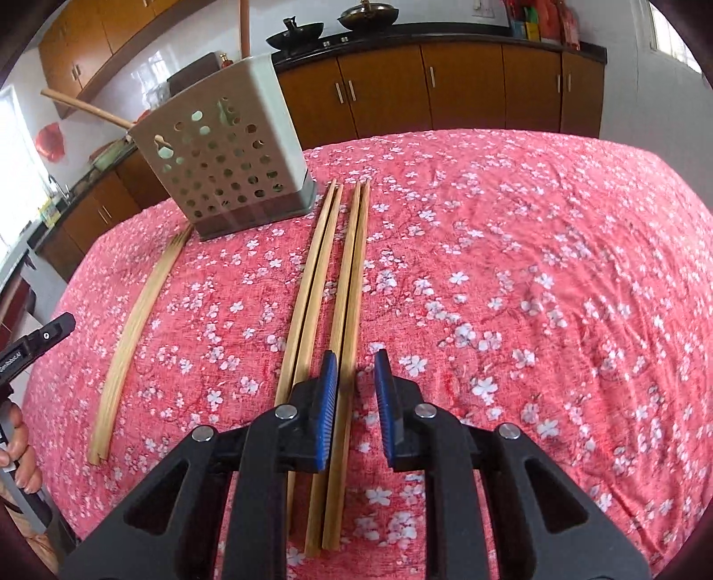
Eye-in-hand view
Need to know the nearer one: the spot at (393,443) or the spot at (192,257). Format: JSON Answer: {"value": "spot at (393,443)"}
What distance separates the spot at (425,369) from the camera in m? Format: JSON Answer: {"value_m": 0.126}
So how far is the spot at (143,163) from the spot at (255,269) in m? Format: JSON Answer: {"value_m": 1.742}
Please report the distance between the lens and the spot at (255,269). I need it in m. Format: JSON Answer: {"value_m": 0.202}
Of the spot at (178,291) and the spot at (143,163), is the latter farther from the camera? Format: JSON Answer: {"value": true}
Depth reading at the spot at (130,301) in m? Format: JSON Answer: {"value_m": 0.227}
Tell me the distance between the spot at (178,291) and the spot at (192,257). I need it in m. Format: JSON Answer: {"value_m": 0.045}
